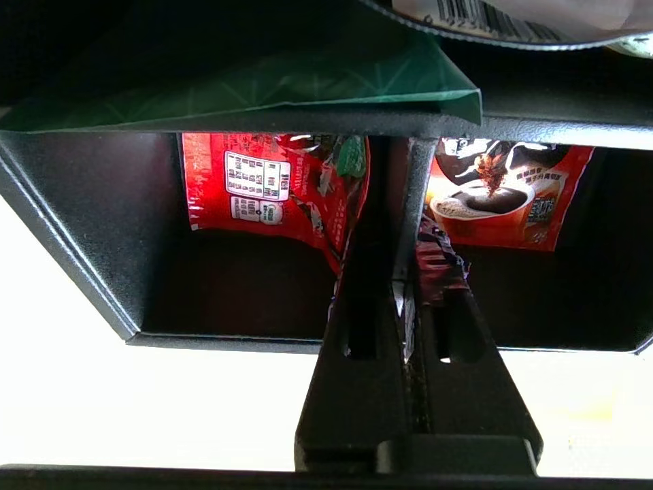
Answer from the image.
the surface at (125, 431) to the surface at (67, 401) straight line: 5.2 cm
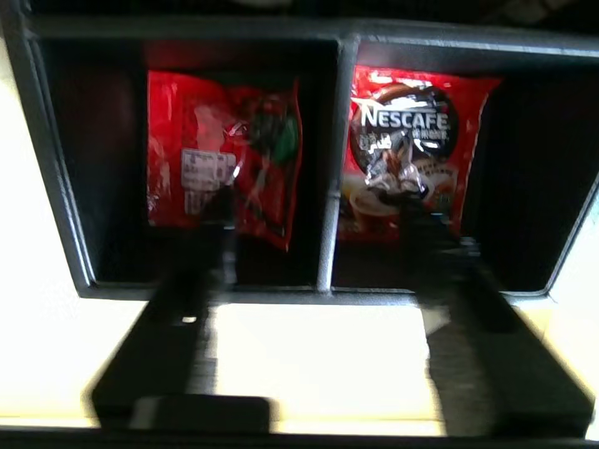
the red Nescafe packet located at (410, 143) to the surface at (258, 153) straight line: 5.6 cm
